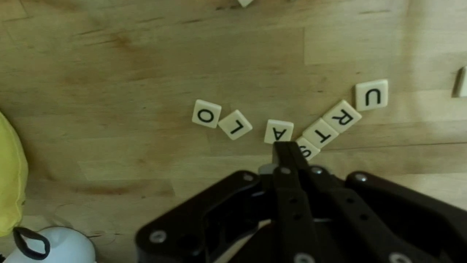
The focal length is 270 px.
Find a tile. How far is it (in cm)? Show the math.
Position in the image: (278, 130)
Endpoints: (265, 130), (291, 135)
Apparent size = √((291 − 265)² + (135 − 130)²) = 26 px
True size ≈ 1.9 cm
Distance = focal length × true size ÷ apparent size = 270 × 1.9 ÷ 26 = 19.7 cm
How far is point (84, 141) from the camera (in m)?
0.22
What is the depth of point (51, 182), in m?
0.26
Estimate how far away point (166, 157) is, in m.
0.22
